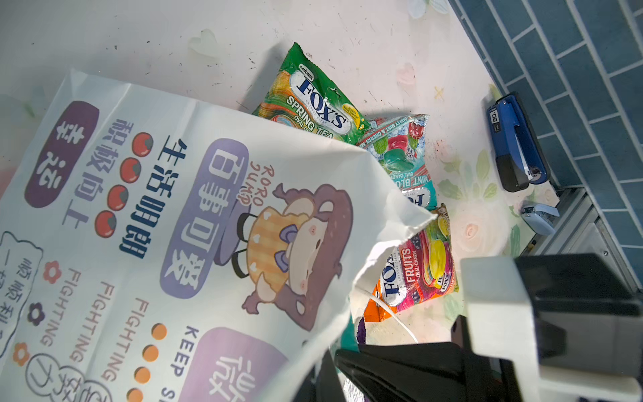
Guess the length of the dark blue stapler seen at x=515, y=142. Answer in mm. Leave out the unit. 151
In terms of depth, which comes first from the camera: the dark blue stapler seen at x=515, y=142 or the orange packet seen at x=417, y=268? orange packet
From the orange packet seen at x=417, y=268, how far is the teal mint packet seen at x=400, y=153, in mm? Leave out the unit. 148
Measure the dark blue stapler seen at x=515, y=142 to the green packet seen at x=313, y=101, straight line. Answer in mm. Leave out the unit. 368
